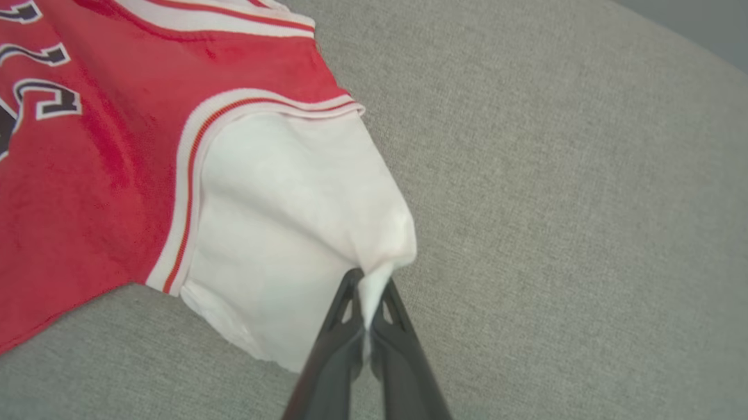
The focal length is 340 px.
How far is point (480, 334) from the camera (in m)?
0.18
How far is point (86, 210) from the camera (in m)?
0.17
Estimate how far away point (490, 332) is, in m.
0.19
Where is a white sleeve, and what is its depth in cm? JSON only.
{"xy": [286, 228], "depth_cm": 14.9}
